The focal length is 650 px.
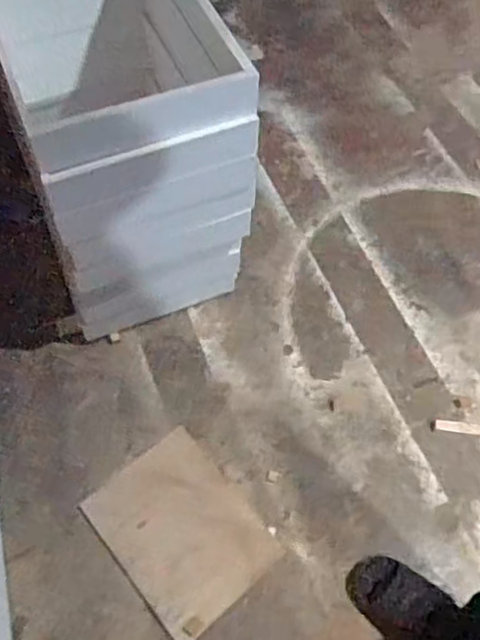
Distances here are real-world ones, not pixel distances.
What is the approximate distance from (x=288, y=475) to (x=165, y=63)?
0.98m

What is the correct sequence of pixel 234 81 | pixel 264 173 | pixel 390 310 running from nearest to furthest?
pixel 234 81, pixel 390 310, pixel 264 173

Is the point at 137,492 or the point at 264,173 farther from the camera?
the point at 264,173

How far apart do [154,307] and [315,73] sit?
112.2 centimetres

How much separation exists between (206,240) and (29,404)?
20.90 inches

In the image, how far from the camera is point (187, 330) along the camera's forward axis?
150.5 cm

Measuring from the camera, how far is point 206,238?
1330mm

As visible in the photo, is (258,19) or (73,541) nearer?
(73,541)

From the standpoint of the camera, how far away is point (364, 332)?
4.853ft

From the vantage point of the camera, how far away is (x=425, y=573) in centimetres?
121.9

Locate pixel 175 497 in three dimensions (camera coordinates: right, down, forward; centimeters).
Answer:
(-12.7, 34.9, 129.3)

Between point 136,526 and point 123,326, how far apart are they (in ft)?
1.49

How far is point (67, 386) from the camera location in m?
1.43

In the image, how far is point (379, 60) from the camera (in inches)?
76.47

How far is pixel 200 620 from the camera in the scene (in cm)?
118.5

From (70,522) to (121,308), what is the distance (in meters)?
0.46

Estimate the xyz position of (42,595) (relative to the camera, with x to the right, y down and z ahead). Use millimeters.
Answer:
(-358, 496, 1187)

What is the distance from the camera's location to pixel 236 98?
1019 mm

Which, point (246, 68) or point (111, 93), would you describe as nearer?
point (246, 68)

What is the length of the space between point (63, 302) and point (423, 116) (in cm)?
115.5

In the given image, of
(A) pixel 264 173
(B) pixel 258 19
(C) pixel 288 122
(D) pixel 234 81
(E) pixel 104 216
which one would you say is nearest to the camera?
(D) pixel 234 81

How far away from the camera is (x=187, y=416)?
4.565 ft

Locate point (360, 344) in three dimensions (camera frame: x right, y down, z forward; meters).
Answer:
(0.270, 0.055, 1.458)
